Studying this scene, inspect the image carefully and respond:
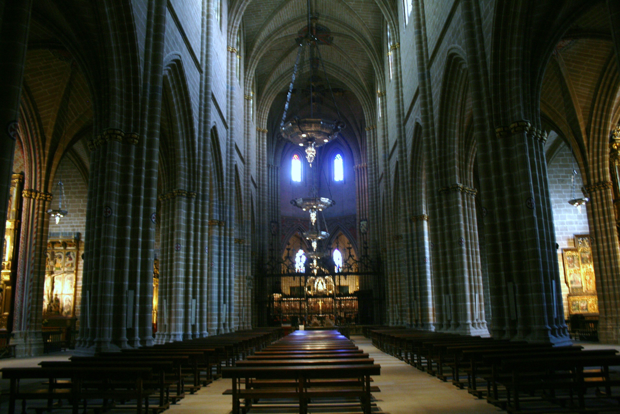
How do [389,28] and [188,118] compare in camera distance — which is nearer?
[188,118]

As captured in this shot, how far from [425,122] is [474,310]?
681cm

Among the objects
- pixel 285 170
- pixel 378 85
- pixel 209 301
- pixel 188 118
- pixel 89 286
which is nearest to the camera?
pixel 89 286

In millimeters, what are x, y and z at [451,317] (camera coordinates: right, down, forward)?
(4686, 3656, 16516)

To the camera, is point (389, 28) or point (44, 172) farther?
point (389, 28)

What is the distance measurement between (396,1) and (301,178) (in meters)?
23.3

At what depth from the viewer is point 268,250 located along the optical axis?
36.8 metres

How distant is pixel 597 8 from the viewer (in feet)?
49.2

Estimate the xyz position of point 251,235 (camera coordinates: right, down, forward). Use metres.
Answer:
(-3.98, 1.90, 33.75)

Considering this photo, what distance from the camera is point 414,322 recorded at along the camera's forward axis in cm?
2273

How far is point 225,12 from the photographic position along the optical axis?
2362cm

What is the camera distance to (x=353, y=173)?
1756 inches

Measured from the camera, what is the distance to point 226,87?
23391mm

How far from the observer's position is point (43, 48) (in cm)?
1588

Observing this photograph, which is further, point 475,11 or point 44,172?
point 44,172

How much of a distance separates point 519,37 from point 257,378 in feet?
32.8

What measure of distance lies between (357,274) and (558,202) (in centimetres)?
1192

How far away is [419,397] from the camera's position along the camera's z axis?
7.59m

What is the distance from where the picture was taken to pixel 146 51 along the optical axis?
12.4 m

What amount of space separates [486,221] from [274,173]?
3078cm

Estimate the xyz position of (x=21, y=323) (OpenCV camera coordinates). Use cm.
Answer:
(-1026, 416, 1773)

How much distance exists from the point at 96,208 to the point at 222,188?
1124cm

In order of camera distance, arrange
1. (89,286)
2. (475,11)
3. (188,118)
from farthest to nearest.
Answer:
(188,118) → (475,11) → (89,286)
